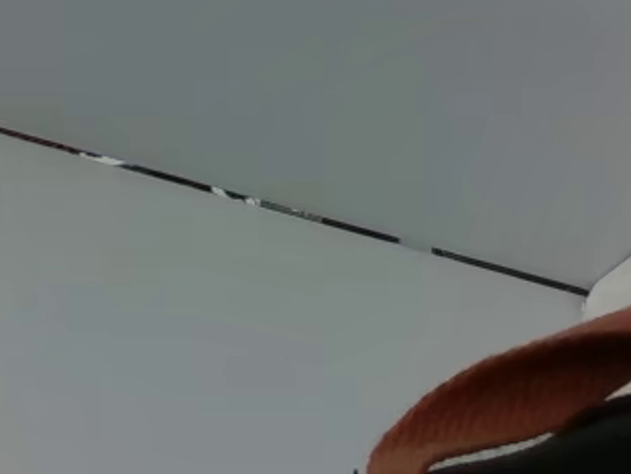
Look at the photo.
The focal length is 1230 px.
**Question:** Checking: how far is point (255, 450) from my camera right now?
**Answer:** 79.3cm

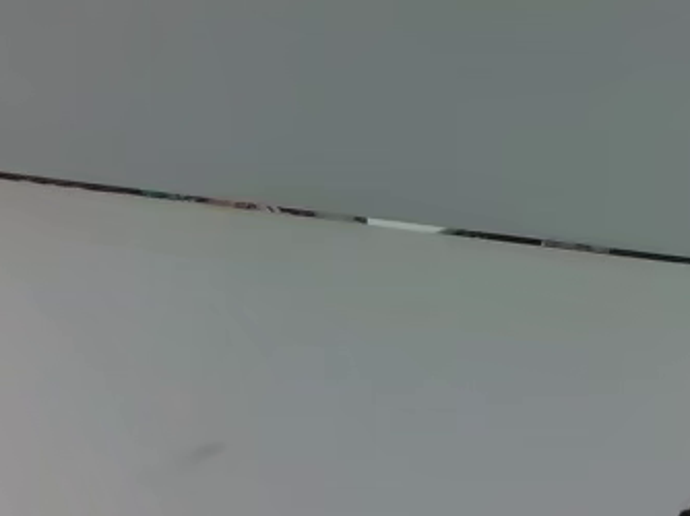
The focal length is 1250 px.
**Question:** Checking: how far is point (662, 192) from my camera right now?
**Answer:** 73.4cm

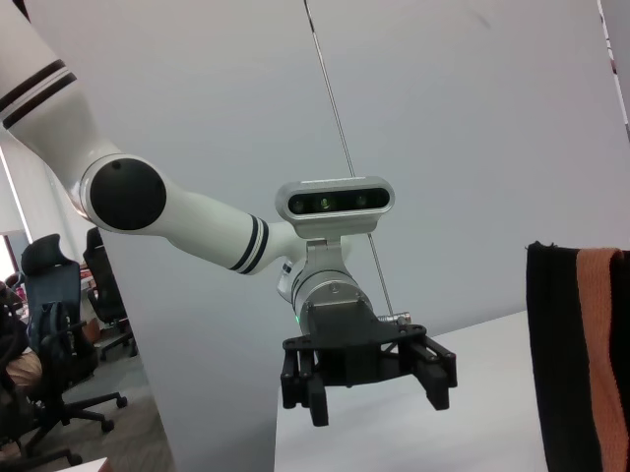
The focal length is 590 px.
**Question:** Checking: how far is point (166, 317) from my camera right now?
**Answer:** 91.3cm

